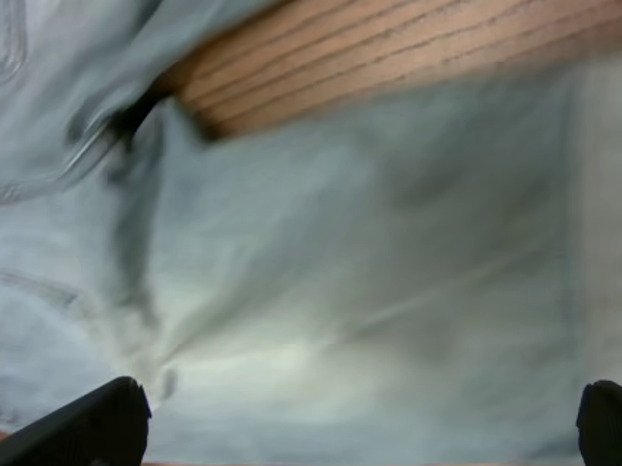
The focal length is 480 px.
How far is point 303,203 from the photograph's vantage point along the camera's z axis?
0.824 feet

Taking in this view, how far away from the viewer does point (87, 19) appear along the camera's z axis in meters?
0.26

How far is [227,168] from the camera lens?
26.0cm

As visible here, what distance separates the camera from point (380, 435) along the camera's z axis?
0.28 m

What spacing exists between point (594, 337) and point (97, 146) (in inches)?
11.24

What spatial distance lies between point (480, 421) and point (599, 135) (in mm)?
162

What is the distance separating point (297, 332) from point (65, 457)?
206 millimetres

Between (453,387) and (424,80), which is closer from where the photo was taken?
(424,80)

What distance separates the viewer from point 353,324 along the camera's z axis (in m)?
0.26

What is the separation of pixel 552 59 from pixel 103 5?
222mm

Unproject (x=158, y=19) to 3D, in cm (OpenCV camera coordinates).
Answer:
(-7.6, -10.7, 24.8)

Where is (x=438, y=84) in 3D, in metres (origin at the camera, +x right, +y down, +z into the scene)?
(0.058, -0.067, 0.209)

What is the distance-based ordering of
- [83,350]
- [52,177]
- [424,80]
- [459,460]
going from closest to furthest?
[424,80], [459,460], [52,177], [83,350]

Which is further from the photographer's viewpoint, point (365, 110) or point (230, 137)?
point (230, 137)

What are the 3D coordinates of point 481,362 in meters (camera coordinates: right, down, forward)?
(0.090, 0.068, 0.244)

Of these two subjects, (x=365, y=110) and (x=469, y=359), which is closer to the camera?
(x=365, y=110)

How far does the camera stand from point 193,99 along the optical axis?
0.837ft

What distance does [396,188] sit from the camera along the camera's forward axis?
231 millimetres

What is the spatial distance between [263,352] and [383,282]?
9.0 cm

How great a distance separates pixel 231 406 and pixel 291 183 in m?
0.16

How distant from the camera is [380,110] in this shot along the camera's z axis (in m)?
0.22

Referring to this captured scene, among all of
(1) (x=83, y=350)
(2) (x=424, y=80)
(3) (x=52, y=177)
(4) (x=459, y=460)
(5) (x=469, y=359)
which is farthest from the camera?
(1) (x=83, y=350)

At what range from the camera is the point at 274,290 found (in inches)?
10.74
